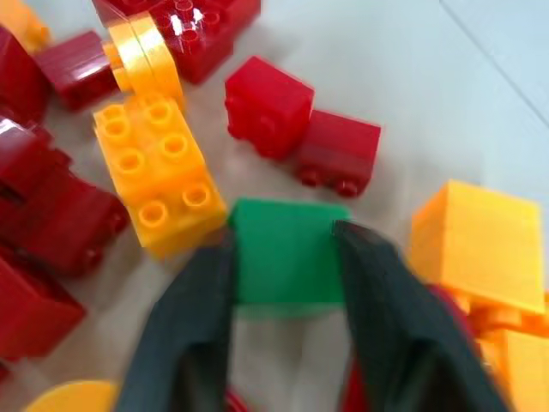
1. If the camera had to face the yellow brick at (151, 152) squarely, which way would it rotate, right or left?
left
2. If the photo were rotated 90 degrees clockwise, would the green block at (288, 266) appear above or below the yellow brick at (151, 152)?
below
3. Suppose the image is mirrored top-to-bottom; is the green block at (288, 266) then positioned lower in it than the yellow brick at (151, 152)?
no
